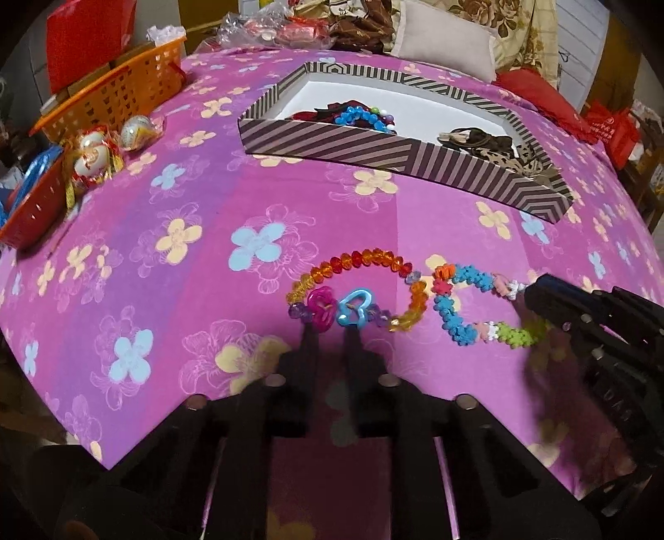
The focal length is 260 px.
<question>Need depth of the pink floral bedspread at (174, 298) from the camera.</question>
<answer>13.8 cm</answer>
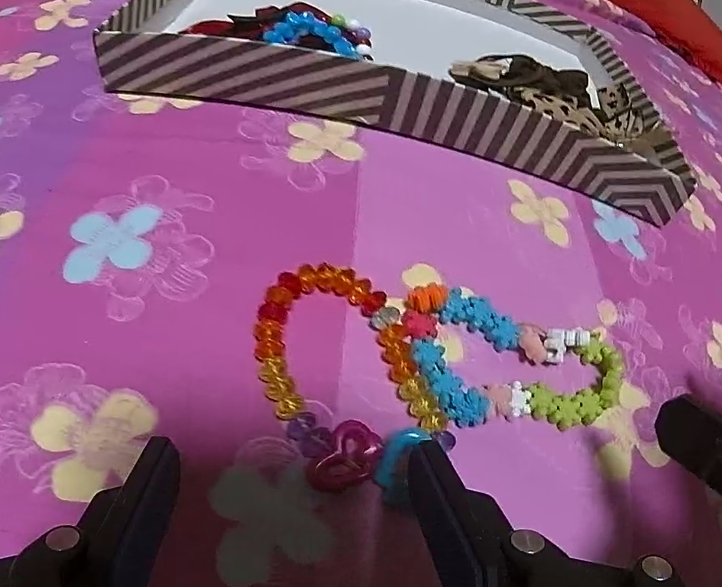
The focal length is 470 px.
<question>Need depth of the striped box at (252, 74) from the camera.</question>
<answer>20.0 cm</answer>
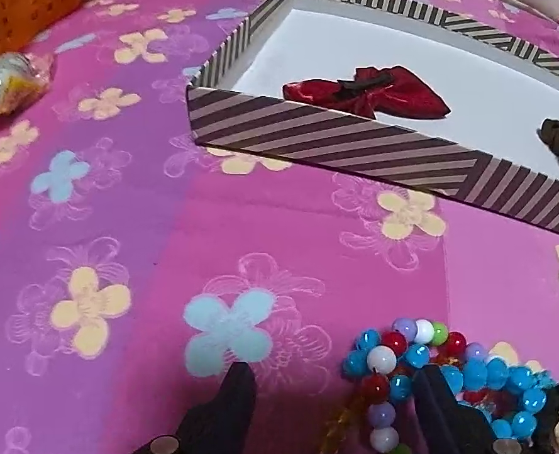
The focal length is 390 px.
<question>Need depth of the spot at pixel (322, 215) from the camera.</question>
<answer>18.4 cm</answer>
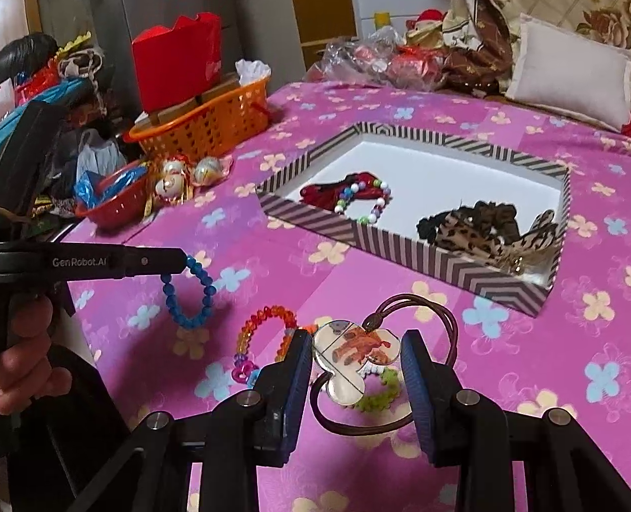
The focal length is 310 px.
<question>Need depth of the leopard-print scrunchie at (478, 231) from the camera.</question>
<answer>24.6 cm</answer>
